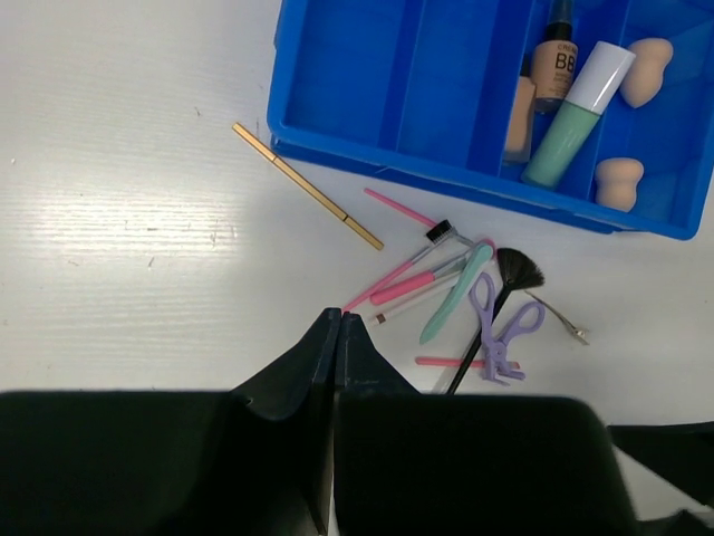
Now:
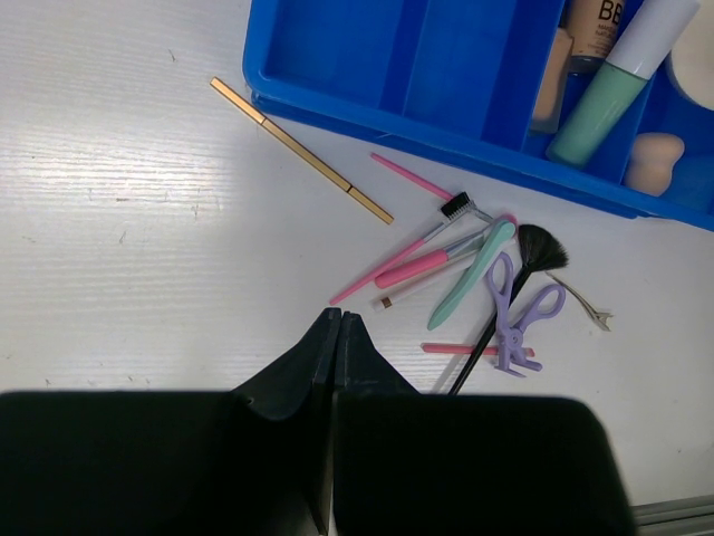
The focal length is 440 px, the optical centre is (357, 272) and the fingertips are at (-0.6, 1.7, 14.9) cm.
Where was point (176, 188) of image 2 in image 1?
[198, 219]
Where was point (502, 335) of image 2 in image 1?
[487, 347]
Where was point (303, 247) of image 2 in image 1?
[305, 269]
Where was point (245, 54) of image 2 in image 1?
[269, 106]
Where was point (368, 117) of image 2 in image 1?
[368, 154]
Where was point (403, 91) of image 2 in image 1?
[395, 131]
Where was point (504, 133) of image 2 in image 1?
[483, 161]
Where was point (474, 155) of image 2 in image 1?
[458, 182]
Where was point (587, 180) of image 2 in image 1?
[559, 199]
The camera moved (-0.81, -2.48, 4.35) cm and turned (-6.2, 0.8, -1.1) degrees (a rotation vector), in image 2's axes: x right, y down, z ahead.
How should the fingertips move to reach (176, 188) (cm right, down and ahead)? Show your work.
Same point in image 1: (198, 219)
Lens distortion: small
Without the rotation = (198, 219) rotated by (6.2, -0.8, 1.1) degrees = (189, 166)
Shift in y = 166 - 188 = -22 px
Pixels from centre = 166 - 272 = -106 px
Depth = (focal length * move down - pixels from centre * move ahead) / shift = (440 * (-2.48) - (-106) * 4.35) / (-22) = (-1091.2 - (-461.1)) / (-22) = -630.1 / (-22) = 28.6 cm
Right of the camera = (x - centre x) * depth / focal length = (176 - 357) * 28.6 / 440 = -11.8 cm
Down from the camera = (y - centre y) * depth / focal length = (188 - 272) * 28.6 / 440 = -5.5 cm
Offset = (right, down, depth) - fingertips = (-11.8, -5.5, 28.6) - (-0.6, 1.7, 14.9) = (-11.2, -7.2, 13.7) cm
Is that point where the fingertips would close? no
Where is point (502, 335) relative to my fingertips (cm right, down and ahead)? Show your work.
Same point in image 1: (487, 347)
Lens distortion: small
Without the rotation = (487, 347) rotated by (6.2, -0.8, 1.1) degrees = (478, 301)
Shift in y = 301 - 335 = -34 px
Pixels from centre = 301 - 272 = 29 px
Depth = (focal length * move down - pixels from centre * move ahead) / shift = (440 * (-2.48) - 29 * 4.35) / (-34) = (-1091.2 - 126.15) / (-34) = -1217.35 / (-34) = 35.8 cm
Right of the camera = (x - centre x) * depth / focal length = (502 - 357) * 35.8 / 440 = 11.8 cm
Down from the camera = (y - centre y) * depth / focal length = (335 - 272) * 35.8 / 440 = 5.1 cm
Offset = (right, down, depth) - fingertips = (11.8, 5.1, 35.8) - (-0.6, 1.7, 14.9) = (12.4, 3.4, 20.9) cm
Is that point where the fingertips would close? no
